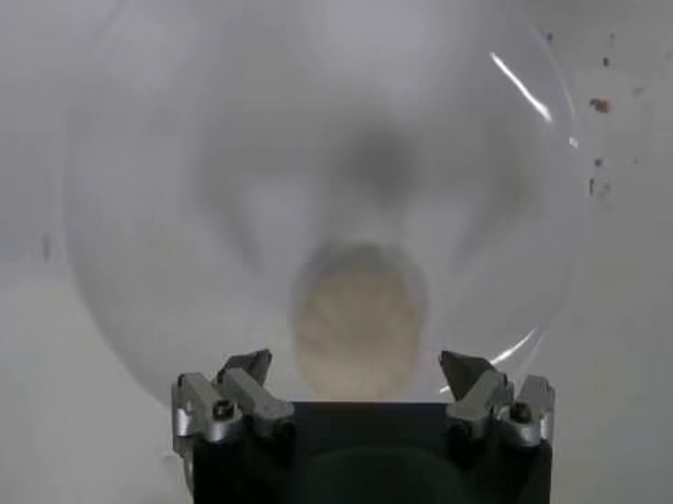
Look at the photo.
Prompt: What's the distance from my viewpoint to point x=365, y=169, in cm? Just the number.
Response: 28.8

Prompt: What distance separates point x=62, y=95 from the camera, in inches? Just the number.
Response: 10.7

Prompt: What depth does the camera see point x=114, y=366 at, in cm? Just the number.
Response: 27.9

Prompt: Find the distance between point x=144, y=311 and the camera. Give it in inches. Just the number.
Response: 10.9

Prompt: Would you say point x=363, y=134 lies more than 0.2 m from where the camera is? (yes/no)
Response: yes

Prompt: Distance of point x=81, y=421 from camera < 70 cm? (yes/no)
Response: yes

